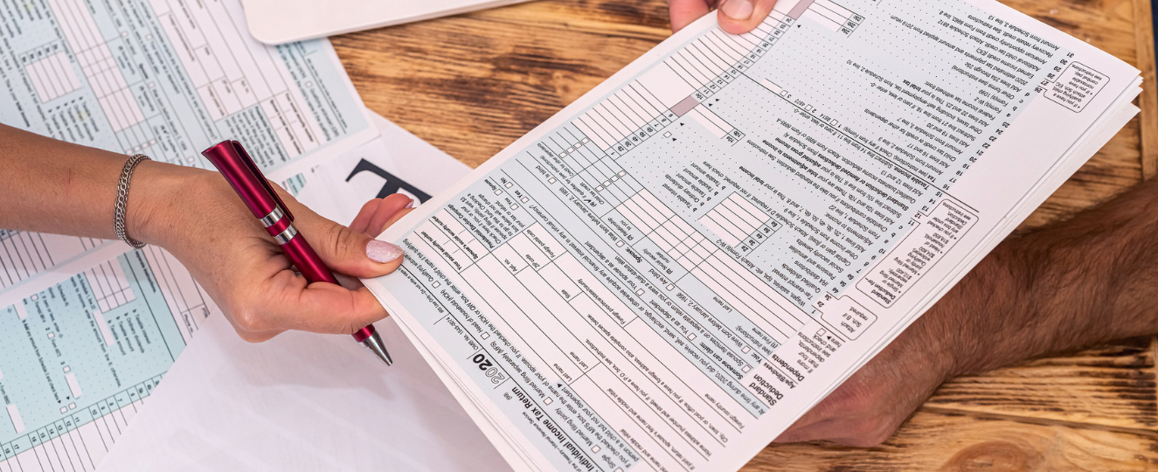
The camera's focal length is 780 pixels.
Sanity check: how long is the pen clip at pixel x=260, y=178 really?
A) 0.031 m B) 0.049 m
Answer: B)
Which has the lower depth value, the silver chain bracelet at pixel x=125, y=200 or the pen clip at pixel x=260, y=178?
A) the silver chain bracelet B) the pen clip
Answer: B)
